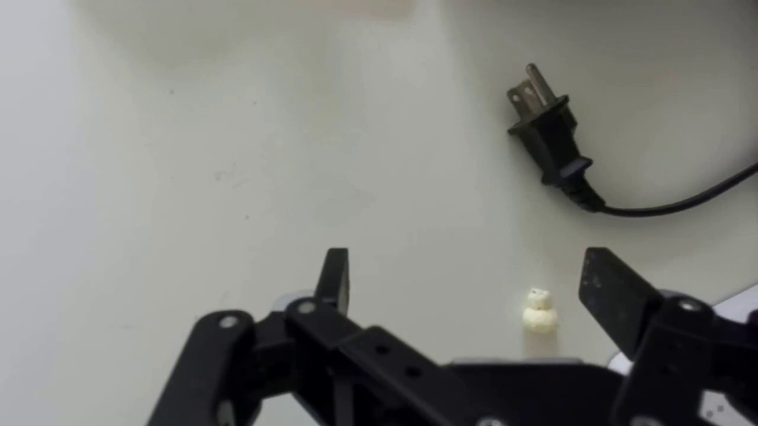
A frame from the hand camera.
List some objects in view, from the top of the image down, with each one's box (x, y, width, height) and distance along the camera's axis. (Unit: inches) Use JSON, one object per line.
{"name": "black power plug", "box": [508, 64, 250, 153], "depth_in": 7.9}
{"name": "white plastic object", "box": [522, 289, 36, 44], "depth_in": 8.6}

